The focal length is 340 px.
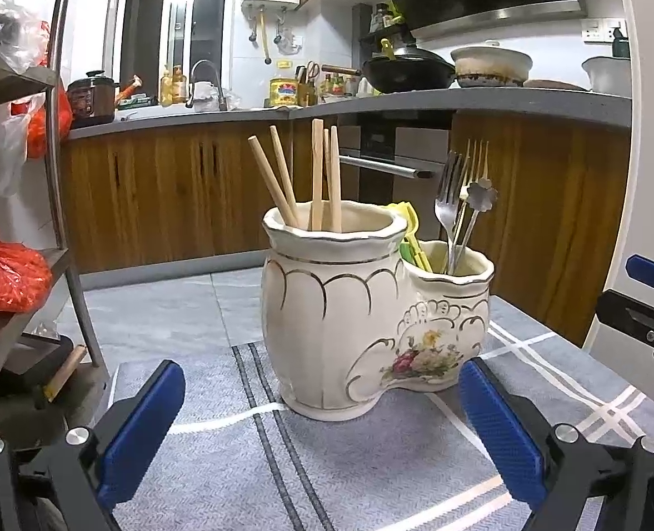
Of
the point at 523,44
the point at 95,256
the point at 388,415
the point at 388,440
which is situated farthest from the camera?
the point at 95,256

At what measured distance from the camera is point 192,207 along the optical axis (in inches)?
58.54

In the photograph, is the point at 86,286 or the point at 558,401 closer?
the point at 558,401

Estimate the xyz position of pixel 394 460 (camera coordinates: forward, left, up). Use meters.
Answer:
(0.185, -0.042, -0.120)

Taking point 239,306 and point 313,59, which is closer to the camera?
point 239,306

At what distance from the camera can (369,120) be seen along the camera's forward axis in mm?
930

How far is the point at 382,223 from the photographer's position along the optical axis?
0.704ft

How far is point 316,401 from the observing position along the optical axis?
0.208 metres

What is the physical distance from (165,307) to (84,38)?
1611mm

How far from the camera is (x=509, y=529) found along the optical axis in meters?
0.126

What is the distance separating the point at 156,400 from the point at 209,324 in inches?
48.52

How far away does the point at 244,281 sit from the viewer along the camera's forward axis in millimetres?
1582

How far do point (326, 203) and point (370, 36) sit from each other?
1.807 meters

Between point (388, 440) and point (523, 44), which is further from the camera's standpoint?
point (523, 44)

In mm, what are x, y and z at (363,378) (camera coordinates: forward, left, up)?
(195, -22, -67)

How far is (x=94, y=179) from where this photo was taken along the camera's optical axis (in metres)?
1.239

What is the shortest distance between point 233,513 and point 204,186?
151.3 centimetres

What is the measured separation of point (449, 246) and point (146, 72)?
222.0 cm

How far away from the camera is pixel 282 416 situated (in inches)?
8.61

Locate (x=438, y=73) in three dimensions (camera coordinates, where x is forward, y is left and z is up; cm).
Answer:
(100.4, -38.6, 66.2)

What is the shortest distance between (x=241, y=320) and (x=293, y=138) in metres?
0.872

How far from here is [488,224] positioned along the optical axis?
59.5 centimetres

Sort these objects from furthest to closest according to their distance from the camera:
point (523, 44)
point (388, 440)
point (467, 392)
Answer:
point (523, 44)
point (388, 440)
point (467, 392)
